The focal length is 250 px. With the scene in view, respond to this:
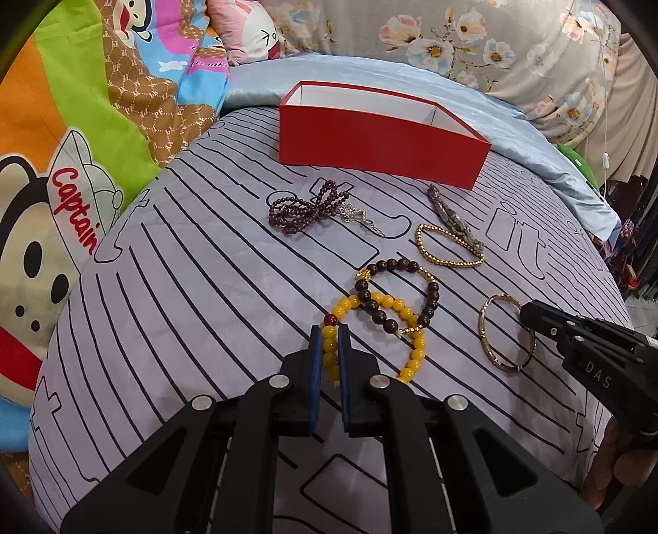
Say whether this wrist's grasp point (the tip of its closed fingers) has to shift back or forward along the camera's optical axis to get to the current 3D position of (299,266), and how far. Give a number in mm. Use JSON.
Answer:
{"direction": "forward", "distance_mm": 34}

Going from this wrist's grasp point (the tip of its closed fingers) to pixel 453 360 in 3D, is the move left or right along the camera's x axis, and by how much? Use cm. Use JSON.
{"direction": "right", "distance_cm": 7.6}

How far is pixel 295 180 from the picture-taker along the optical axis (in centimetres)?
22.9

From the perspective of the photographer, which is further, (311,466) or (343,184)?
(343,184)

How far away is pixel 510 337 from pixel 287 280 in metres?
0.164

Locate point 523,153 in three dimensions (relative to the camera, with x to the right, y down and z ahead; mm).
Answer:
(415, -243, 380)

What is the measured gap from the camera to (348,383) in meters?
0.076

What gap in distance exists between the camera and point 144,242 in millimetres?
160

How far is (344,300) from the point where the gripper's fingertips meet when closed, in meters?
0.024

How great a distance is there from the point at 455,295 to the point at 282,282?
0.120 meters

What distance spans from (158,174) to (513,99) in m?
1.434

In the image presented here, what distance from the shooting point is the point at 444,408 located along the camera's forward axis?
2.34 inches

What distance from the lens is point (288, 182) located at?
0.740ft

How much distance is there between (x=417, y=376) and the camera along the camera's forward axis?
0.413 feet

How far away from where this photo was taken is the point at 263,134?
293mm

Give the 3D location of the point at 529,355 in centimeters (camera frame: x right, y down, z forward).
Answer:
(14.7, 6.6, 13.5)

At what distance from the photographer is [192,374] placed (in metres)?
0.112

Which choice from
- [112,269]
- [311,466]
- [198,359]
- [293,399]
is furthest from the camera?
[112,269]

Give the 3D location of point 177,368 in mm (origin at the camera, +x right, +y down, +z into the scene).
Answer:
(-83, 55, 112)

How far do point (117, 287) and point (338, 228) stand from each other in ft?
0.571

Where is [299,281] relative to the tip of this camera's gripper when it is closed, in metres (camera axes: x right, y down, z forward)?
(-0.018, -0.026, 0.027)

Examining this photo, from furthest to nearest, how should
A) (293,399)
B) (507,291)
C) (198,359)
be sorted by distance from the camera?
1. (507,291)
2. (198,359)
3. (293,399)

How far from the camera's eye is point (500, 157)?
0.383 metres

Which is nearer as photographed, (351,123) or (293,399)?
(293,399)

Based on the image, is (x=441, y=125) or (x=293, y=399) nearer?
(x=293, y=399)

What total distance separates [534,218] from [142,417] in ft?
1.419

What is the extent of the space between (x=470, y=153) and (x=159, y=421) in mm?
342
